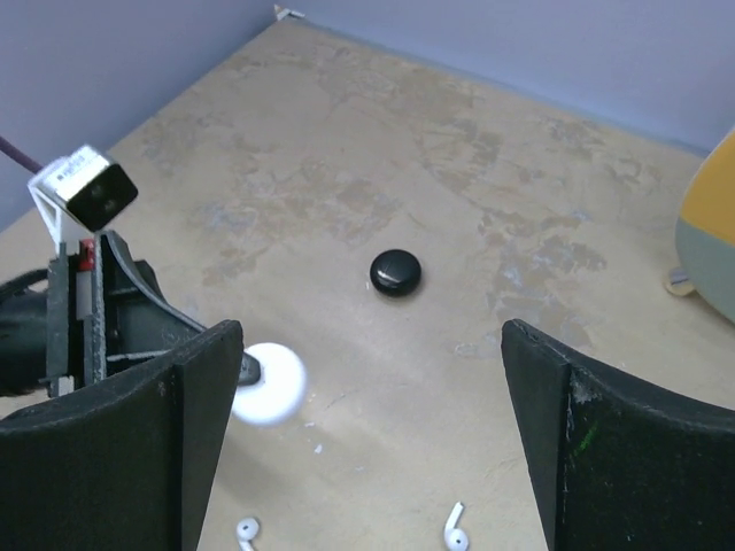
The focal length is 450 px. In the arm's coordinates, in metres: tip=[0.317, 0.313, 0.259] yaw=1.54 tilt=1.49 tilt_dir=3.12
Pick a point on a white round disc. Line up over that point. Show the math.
White round disc: pixel (267, 402)
Spot straight below the gripper: (411, 475)
Gap right in the image ~ -0.074 m
Gap up in the image ~ 0.016 m
Image right, in the arm's axes = (cos(yaw), sin(yaw)) = (cos(1.54), sin(1.54)) = (0.031, 1.000)
Image up, in the arm's axes = (-sin(yaw), cos(yaw)) = (-1.000, 0.031)
Move = gap right * image right + gap up * image up = -0.074 * (0.031, 1.000) + 0.016 * (-1.000, 0.031) = (-0.018, -0.074) m
Goal = tip + move = (0.317, 0.313) + (-0.018, -0.074) = (0.299, 0.239) m
Distance to move = sqrt((-0.018)**2 + (-0.074)**2) = 0.076 m
Lined up to begin with (within 0.02 m)? 0.076 >= 0.02, so no
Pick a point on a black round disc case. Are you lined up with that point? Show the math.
Black round disc case: pixel (396, 269)
Spot straight below the gripper: (411, 475)
Gap right in the image ~ -0.004 m
Gap up in the image ~ 0.178 m
Image right, in the arm's axes = (cos(yaw), sin(yaw)) = (cos(1.54), sin(1.54)) = (0.031, 1.000)
Image up, in the arm's axes = (-sin(yaw), cos(yaw)) = (-1.000, 0.031)
Move = gap right * image right + gap up * image up = -0.004 * (0.031, 1.000) + 0.178 * (-1.000, 0.031) = (-0.178, 0.002) m
Goal = tip + move = (0.317, 0.313) + (-0.178, 0.002) = (0.139, 0.315) m
Distance to move = sqrt((-0.178)**2 + 0.002**2) = 0.178 m
Lined up (within 0.02 m)? 0.178 >= 0.02, so no
